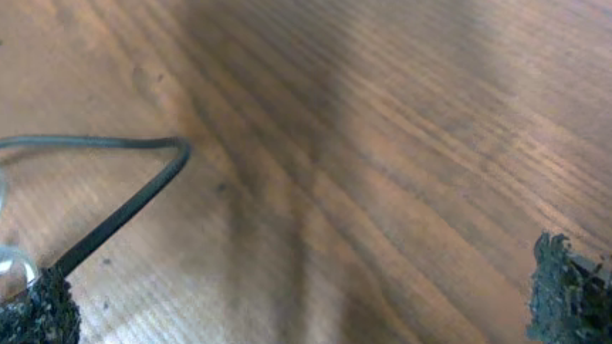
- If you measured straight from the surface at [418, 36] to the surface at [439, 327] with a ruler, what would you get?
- 15.4 cm
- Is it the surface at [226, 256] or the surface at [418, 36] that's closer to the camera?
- Should be the surface at [226, 256].
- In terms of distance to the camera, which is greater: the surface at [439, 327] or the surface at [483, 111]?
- The surface at [483, 111] lies farther out.
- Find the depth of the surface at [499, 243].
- About 20.6 cm from the camera.
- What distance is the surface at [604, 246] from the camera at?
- The surface at [604, 246] sits about 20.3 cm away.
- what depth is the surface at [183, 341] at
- Somewhere near 19.7 cm.
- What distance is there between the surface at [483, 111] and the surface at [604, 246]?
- Somewhere around 7.9 cm.
